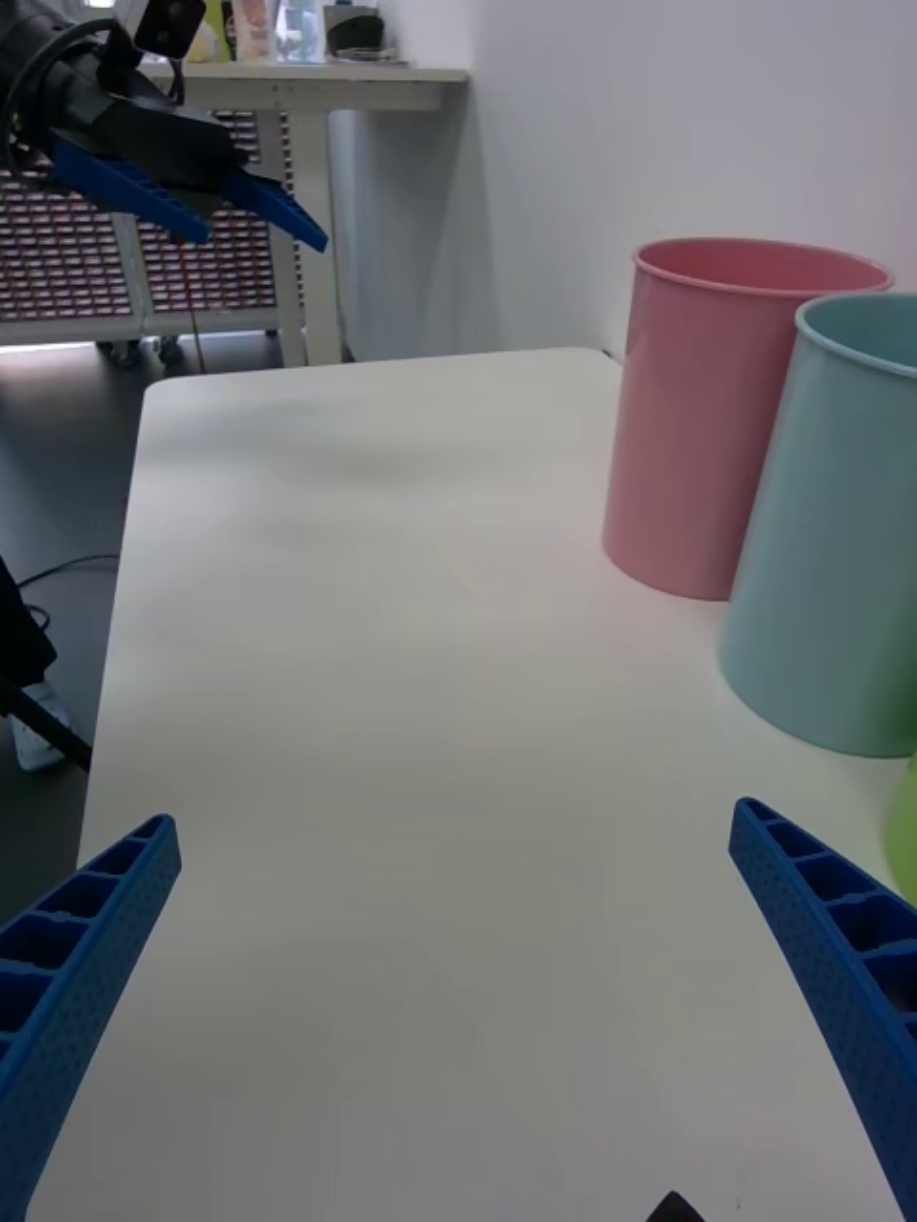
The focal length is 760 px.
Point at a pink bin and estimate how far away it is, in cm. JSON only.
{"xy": [736, 409], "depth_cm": 47.4}
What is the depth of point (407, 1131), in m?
0.279
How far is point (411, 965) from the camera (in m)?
0.331
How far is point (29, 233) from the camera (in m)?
3.172
